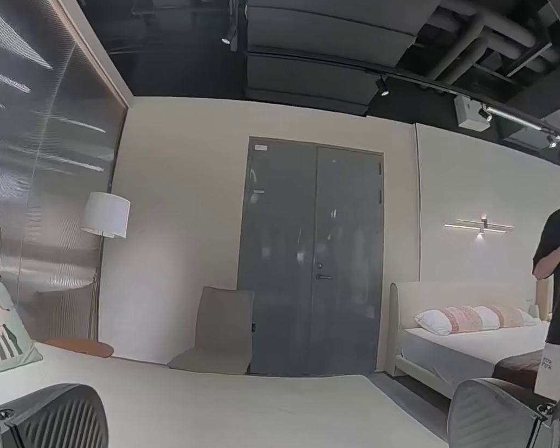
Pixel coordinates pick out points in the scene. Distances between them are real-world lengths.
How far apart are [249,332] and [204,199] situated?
1477 mm

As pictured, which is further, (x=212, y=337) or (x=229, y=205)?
(x=229, y=205)

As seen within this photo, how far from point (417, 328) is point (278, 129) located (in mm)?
2416

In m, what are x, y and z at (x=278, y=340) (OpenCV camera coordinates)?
(-0.012, 1.098, 2.780)

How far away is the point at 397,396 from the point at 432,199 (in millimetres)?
2095

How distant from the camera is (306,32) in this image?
211.8 cm

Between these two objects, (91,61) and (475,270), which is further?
(475,270)

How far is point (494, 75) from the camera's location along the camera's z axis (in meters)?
3.233

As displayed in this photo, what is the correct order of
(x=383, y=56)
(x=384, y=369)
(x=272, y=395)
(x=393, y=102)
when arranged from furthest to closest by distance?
(x=393, y=102) → (x=384, y=369) → (x=383, y=56) → (x=272, y=395)

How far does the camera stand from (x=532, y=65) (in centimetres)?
263.3

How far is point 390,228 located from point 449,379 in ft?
5.476

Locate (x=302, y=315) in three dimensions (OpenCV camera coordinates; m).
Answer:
(0.211, 0.868, 2.842)

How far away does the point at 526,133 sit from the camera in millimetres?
3220

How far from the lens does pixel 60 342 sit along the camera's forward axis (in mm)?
1558

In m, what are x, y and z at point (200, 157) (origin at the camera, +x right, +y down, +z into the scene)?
(-0.796, -0.672, 2.977)

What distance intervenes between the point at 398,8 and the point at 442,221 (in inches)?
89.13

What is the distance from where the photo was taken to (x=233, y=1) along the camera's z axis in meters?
1.755

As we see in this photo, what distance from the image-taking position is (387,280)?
2.980 metres

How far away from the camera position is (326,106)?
3.145 meters

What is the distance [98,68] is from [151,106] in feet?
2.746

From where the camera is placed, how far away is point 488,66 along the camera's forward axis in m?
3.171

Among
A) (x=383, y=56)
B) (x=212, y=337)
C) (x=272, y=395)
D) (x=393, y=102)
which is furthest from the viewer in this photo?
(x=393, y=102)

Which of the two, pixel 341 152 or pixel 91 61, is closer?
pixel 91 61
